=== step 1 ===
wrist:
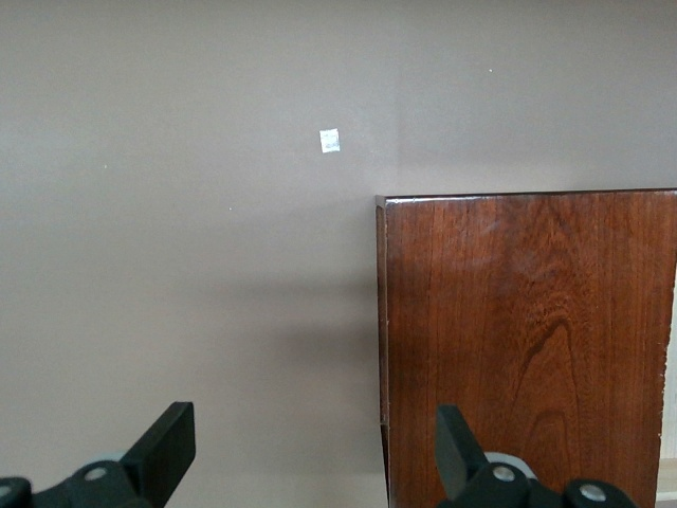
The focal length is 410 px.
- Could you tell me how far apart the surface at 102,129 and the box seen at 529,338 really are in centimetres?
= 58.5
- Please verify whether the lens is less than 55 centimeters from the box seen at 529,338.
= Yes.
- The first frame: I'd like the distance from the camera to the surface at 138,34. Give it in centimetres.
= 53.3
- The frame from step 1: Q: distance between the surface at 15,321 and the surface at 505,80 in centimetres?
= 77.2
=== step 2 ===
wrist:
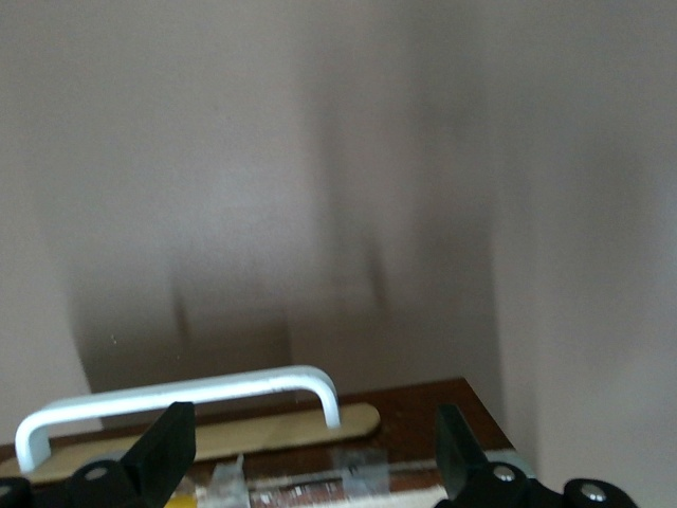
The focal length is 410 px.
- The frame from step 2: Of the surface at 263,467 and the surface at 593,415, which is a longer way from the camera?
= surface at 593,415
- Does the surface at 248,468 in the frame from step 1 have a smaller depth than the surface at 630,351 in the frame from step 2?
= No.
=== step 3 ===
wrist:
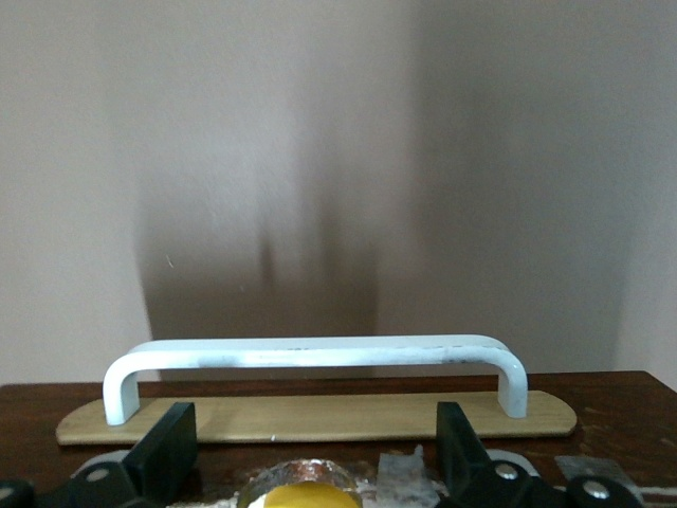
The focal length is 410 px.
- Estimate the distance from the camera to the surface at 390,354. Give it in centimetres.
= 15.9
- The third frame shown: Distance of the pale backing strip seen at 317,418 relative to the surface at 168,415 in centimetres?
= 6.0
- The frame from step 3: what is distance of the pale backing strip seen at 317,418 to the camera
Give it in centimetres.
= 17.0
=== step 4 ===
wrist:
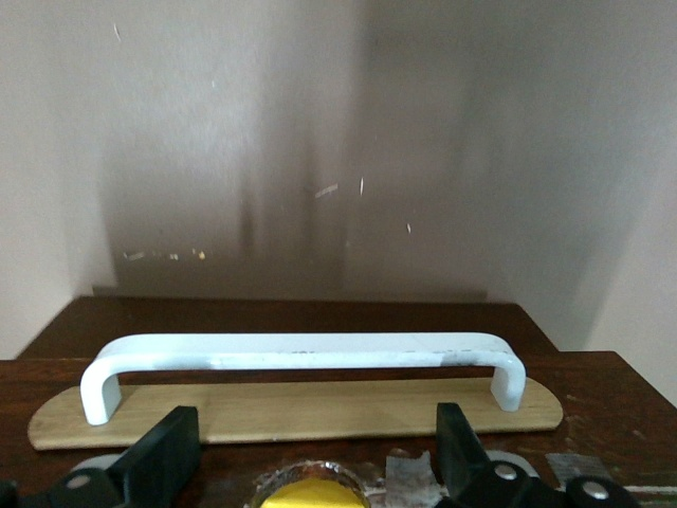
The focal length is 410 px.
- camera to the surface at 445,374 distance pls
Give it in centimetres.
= 20.0
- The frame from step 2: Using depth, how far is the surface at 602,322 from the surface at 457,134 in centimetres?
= 20.6
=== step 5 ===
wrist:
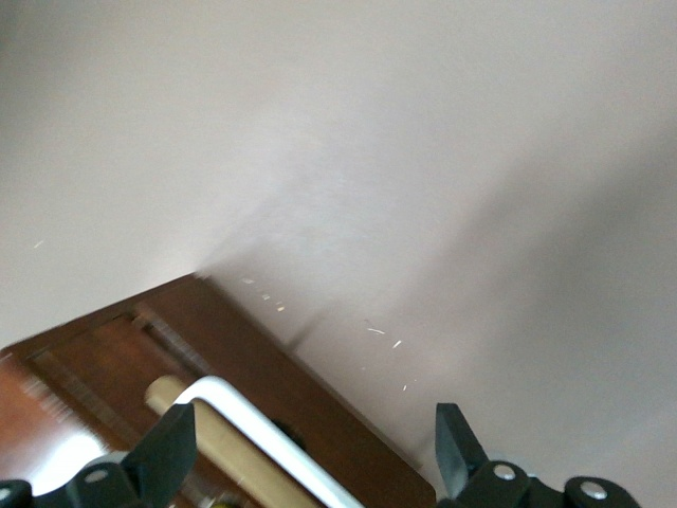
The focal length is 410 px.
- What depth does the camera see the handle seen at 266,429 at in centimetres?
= 27.2
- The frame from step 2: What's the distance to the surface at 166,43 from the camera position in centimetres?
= 30.0
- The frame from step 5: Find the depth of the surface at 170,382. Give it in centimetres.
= 28.9
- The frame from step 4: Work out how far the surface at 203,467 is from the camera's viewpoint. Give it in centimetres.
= 15.1
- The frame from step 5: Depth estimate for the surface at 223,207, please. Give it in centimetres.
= 41.0
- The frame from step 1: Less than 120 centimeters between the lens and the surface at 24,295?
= Yes.
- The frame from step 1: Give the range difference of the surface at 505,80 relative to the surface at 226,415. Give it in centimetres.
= -8.7
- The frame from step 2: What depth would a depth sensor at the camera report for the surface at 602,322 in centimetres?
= 35.2
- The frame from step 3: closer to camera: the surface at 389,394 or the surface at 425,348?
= surface at 425,348
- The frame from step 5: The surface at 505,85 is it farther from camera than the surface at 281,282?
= No.
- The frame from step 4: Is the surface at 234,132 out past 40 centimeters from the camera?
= No.
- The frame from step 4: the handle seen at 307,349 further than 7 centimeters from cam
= Yes.
